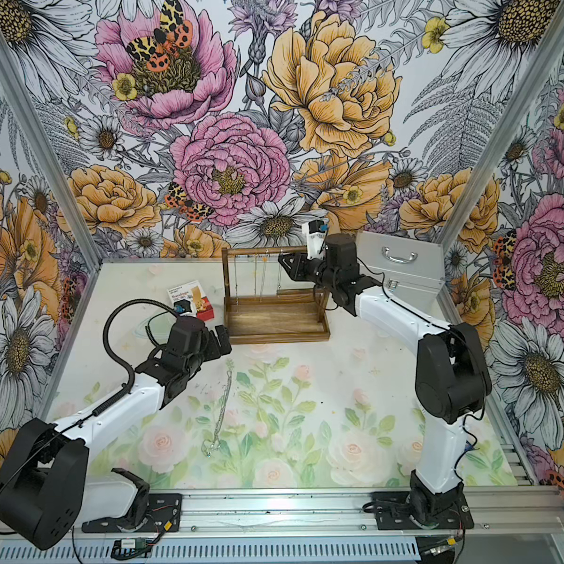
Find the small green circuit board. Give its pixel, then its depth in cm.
(122, 547), 73.1 cm
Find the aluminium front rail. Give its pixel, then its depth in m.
(278, 526), 0.752 m
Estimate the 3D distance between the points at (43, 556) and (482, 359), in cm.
89.0
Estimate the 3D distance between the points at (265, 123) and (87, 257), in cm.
74.3
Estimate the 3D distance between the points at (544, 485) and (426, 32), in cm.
105.5
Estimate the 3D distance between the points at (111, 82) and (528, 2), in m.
0.917
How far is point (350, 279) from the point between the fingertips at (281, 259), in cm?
24.0
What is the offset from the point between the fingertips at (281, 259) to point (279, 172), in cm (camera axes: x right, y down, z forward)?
0.3, -26.0, 9.7
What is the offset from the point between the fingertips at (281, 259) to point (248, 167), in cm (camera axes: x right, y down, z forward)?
-8.6, -26.9, 8.0
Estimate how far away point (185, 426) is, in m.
0.879
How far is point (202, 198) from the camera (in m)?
1.088
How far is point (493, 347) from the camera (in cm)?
99.6
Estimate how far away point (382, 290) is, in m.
0.684
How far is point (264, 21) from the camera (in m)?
0.759
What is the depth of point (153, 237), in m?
1.209
